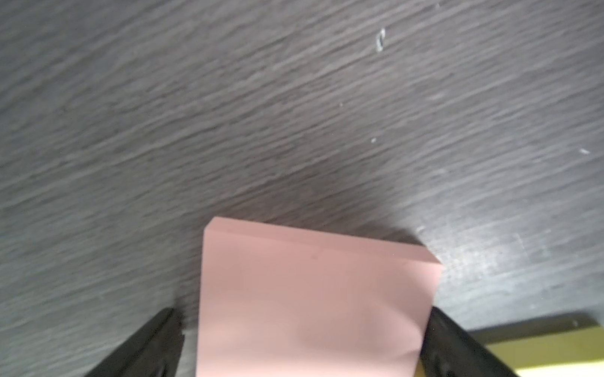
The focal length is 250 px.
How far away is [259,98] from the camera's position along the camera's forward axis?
79mm

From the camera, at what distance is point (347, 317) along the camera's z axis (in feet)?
0.277

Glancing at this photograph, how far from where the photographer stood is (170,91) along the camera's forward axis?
78 millimetres

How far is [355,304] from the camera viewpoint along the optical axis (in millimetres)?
83

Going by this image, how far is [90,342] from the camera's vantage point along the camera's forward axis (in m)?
0.098

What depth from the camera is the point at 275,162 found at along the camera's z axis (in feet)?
0.275

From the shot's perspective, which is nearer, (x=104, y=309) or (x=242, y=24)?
(x=242, y=24)

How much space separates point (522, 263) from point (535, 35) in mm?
71

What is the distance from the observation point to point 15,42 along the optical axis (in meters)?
0.073

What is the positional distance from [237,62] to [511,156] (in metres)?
0.093

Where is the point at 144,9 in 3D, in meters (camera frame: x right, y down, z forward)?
(-0.048, -0.050, 0.072)

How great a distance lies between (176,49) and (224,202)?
0.047 metres

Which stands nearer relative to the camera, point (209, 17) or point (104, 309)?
point (209, 17)

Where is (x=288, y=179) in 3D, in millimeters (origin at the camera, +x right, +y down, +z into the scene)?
(-5, -3, 85)

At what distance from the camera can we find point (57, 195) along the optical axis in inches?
3.33

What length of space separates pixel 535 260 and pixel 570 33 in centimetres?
7.0

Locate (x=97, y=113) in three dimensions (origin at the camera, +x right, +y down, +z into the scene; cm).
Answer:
(-6.7, -2.3, 7.9)

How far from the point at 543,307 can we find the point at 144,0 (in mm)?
168

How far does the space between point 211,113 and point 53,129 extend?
53 mm

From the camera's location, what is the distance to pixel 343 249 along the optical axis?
8.1cm
